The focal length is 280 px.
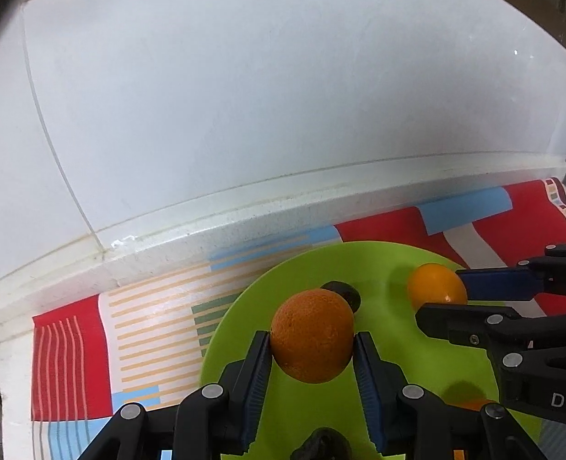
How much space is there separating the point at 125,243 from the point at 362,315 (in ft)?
0.601

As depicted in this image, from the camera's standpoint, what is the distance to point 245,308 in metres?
0.172

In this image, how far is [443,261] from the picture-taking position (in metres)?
0.189

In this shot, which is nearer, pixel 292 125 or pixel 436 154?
pixel 292 125

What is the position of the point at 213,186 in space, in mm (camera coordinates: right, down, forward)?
(-50, -32, 197)

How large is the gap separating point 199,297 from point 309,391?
10.3 centimetres

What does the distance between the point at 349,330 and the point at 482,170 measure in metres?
0.275

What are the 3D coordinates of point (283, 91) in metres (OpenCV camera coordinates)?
(-0.002, -0.090, 0.168)

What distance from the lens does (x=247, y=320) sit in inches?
6.57

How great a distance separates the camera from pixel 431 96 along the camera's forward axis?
0.195m

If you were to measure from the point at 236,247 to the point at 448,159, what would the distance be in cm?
22.3

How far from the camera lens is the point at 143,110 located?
0.478 ft

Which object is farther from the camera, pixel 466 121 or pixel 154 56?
pixel 466 121

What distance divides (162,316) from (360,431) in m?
0.155

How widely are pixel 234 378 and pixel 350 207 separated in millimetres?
178

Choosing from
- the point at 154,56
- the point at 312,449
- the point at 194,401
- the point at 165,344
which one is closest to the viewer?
the point at 194,401

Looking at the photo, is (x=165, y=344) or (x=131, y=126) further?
(x=165, y=344)

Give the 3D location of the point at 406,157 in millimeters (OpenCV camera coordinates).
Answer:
(110, -69, 233)

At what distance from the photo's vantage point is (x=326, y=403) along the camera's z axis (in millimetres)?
136

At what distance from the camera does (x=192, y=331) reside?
180mm

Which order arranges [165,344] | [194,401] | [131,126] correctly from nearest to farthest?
[194,401], [131,126], [165,344]

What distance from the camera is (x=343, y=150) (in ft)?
0.693

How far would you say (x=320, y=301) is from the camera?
0.344ft
